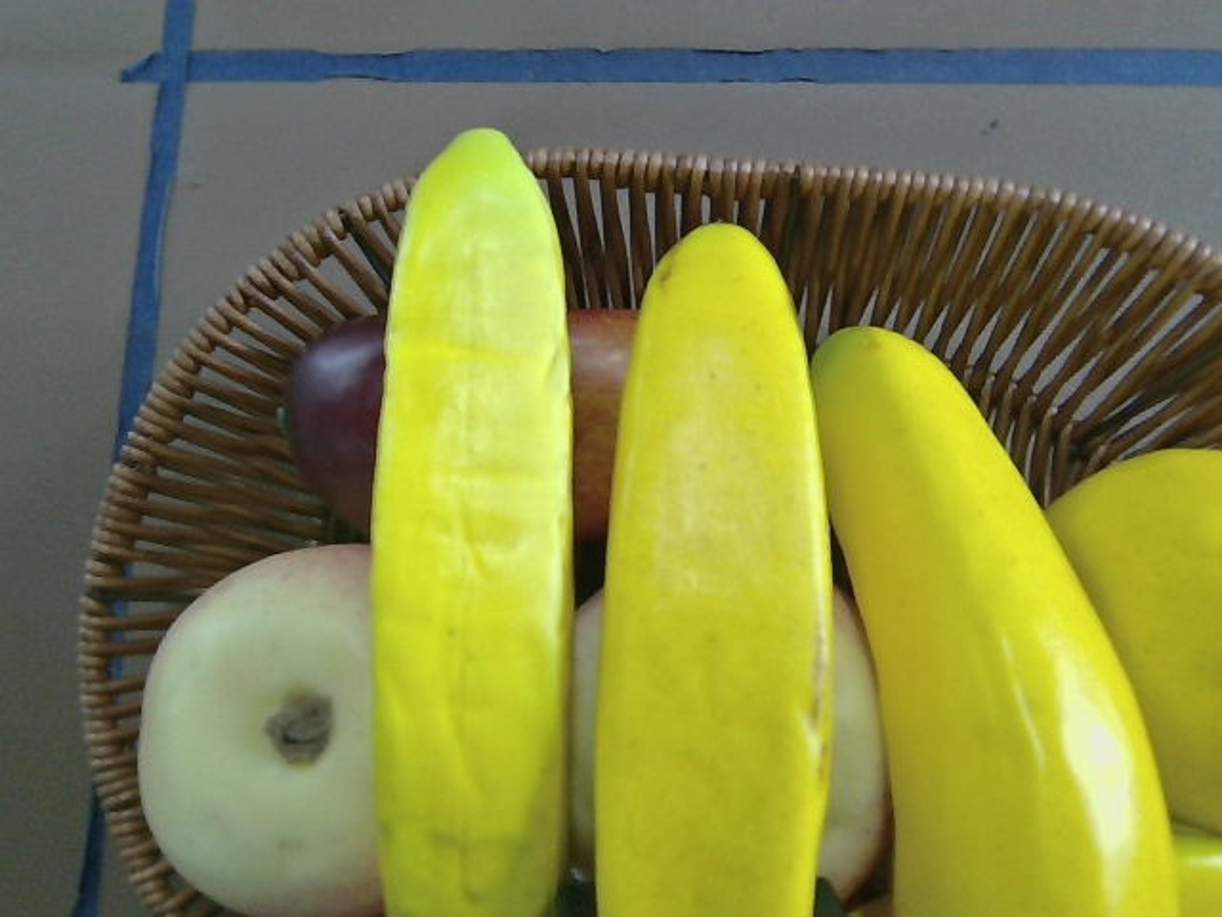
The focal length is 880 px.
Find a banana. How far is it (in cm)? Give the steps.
Location: (711, 730)
Edge pixels: (608, 569), (830, 572)
Size in the image = √((830 − 608)² + (572 − 569)²) = 222 px
Physical size ≈ 3.2 cm
Depth = focal length × physical size / size in the image = 880 × 3.2 / 222 = 12.7 cm
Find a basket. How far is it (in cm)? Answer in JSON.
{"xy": [1075, 314], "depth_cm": 20.9}
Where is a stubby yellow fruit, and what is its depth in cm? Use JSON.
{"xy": [1138, 526], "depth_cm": 17.0}
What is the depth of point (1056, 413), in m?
0.23
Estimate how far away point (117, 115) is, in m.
0.28
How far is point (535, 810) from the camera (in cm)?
14.0
